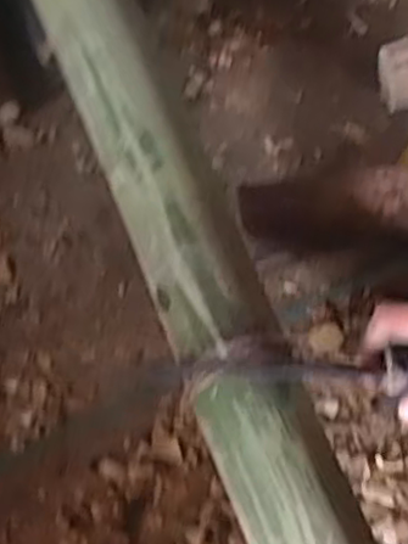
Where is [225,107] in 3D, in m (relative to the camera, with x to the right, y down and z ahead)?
(0.022, -0.150, 0.799)

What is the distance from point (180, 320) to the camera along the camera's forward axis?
0.54 metres

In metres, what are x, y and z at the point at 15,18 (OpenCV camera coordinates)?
(-0.165, -0.223, 0.805)

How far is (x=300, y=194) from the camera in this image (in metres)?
0.68

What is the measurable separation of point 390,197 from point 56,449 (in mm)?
329

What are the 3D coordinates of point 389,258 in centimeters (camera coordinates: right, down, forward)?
(15.4, -1.1, 68.6)

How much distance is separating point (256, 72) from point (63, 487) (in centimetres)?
42.0

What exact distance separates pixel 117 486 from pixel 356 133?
1.223ft

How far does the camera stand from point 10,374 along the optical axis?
70.4 centimetres

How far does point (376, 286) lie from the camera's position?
690 mm

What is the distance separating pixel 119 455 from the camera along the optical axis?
25.44 inches

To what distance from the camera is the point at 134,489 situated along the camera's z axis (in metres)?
0.63

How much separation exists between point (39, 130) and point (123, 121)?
0.25 m

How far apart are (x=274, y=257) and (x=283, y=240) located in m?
0.02

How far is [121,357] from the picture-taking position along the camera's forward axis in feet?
2.28

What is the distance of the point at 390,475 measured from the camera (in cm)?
60.8

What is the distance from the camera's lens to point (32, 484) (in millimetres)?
644

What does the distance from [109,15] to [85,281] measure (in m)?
0.22
